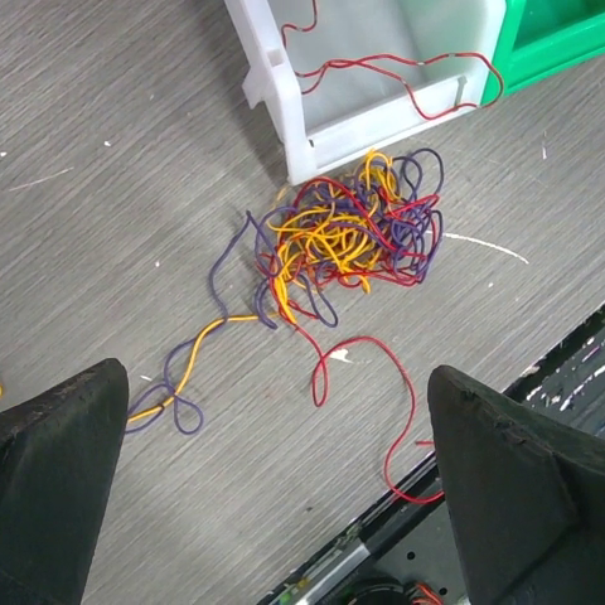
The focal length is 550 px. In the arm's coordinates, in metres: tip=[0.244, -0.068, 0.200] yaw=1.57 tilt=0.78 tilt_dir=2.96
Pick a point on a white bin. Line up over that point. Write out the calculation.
White bin: at (357, 114)
Going straight down, the gripper lands at: (226, 303)
Gap right in the picture ≈ 0.067 m
Gap up in the picture ≈ 0.105 m
Picture right, in the arm's axes = (cos(yaw), sin(yaw)) = (cos(1.57), sin(1.57)) = (0.001, 1.000)
Picture up, in the arm's axes = (-sin(yaw), cos(yaw)) = (-1.000, 0.001)
Move = gap right * picture right + gap up * picture up = 0.067 * (0.001, 1.000) + 0.105 * (-1.000, 0.001) = (-0.105, 0.067) m
Goal = tip + move = (0.244, -0.068) + (-0.105, 0.067) = (0.139, -0.001) m
Length of the move = sqrt((-0.105)^2 + 0.067^2) = 0.125 m
Lined up already (within 0.02 m)? 0.125 >= 0.02, so no
